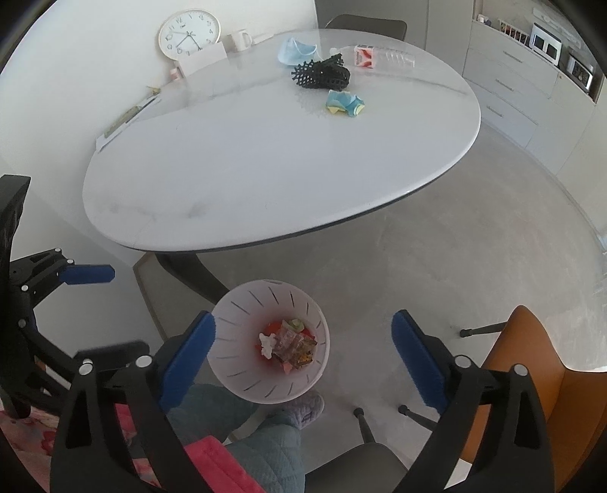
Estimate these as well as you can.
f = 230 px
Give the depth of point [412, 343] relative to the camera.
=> About 82 mm
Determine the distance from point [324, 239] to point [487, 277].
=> About 880 mm
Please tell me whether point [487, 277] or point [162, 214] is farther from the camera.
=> Point [487, 277]
